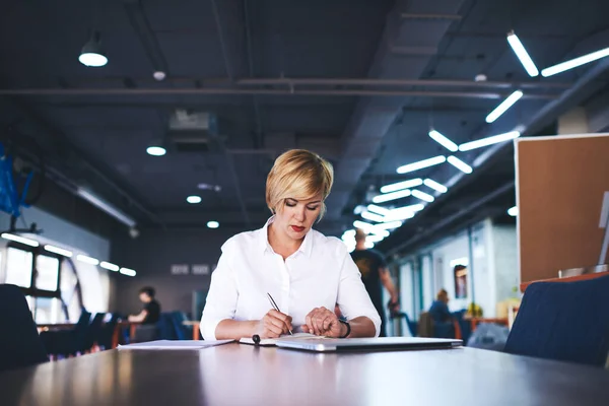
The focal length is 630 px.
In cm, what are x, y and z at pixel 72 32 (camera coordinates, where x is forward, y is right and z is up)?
(685, -254, 186)

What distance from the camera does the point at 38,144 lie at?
9.57 m

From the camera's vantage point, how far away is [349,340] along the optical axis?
152cm

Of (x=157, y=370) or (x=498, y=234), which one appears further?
(x=498, y=234)

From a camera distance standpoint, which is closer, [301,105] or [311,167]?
[311,167]

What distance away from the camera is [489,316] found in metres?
15.3

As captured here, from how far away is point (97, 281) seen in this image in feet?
52.1

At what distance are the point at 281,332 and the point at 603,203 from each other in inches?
71.0

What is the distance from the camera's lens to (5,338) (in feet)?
4.60

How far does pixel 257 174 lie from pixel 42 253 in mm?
4586

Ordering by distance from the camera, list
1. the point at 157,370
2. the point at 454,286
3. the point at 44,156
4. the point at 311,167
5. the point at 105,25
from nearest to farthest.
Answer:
the point at 157,370 < the point at 311,167 < the point at 105,25 < the point at 44,156 < the point at 454,286

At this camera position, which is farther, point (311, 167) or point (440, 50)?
point (440, 50)

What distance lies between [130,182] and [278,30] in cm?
788

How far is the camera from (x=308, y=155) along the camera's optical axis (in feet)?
7.00

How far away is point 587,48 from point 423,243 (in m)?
13.1

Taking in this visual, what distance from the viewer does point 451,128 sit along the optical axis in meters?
10.1

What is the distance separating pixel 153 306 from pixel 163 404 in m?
11.2

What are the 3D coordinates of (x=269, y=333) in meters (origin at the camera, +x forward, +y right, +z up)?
(1.77, -0.10, -0.37)

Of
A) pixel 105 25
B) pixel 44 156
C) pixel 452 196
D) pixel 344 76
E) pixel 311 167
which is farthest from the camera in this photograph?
pixel 452 196

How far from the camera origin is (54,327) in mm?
8945

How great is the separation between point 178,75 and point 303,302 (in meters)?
6.41

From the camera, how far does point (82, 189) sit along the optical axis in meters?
11.4

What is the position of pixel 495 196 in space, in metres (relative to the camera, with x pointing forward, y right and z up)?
(12.44, 3.80, 0.13)
